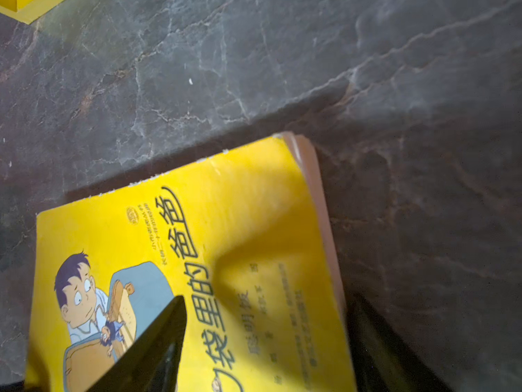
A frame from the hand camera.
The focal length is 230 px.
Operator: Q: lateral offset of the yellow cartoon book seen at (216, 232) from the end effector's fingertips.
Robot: Maybe 0.7 inches left.
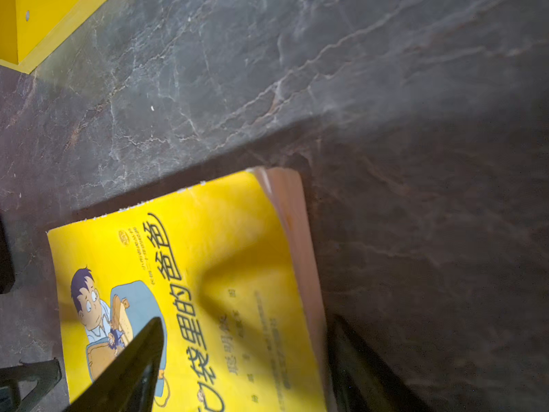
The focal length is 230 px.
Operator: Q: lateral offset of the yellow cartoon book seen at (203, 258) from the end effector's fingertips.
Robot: Maybe 0.6 inches left.
